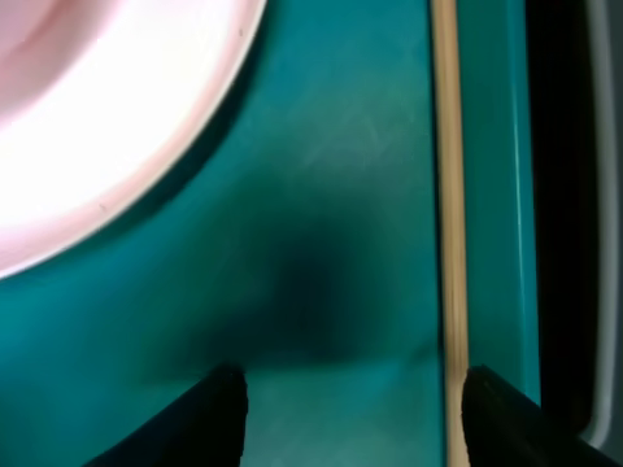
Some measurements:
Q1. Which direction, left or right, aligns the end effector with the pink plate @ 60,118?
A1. Left

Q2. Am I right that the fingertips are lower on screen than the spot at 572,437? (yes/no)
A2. No

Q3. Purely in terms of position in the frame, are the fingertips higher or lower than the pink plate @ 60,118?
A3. Lower

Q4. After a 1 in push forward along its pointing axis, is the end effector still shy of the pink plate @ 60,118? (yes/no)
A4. Yes

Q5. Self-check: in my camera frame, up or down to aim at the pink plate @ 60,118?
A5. Up

